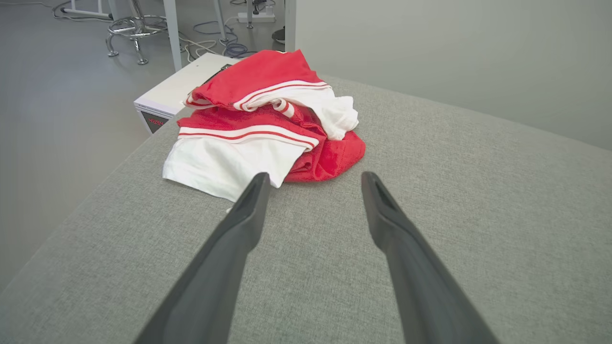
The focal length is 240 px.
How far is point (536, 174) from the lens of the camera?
0.26 m

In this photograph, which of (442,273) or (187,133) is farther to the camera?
(187,133)

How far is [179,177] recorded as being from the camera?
0.22 metres

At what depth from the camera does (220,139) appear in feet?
0.81

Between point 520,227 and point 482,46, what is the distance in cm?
43.4

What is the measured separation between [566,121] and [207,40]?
1490 mm

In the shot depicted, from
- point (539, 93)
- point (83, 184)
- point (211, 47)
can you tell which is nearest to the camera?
point (539, 93)

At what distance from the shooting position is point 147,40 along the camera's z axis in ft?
4.09

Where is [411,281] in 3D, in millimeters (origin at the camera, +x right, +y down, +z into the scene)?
(28, 31, 61)

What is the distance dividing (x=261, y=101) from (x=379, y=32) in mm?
443

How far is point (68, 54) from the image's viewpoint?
112.9cm

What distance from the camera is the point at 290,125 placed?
0.746 ft

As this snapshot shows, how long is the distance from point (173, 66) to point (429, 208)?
48.75 inches

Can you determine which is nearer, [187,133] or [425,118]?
[187,133]

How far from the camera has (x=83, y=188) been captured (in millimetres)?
652

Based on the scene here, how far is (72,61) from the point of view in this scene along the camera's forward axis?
108.7cm

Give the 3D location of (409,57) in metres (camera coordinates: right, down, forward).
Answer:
(0.245, -0.251, 0.547)

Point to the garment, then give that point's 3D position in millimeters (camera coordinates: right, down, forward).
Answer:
[267, 124], at (-37, -39, 231)
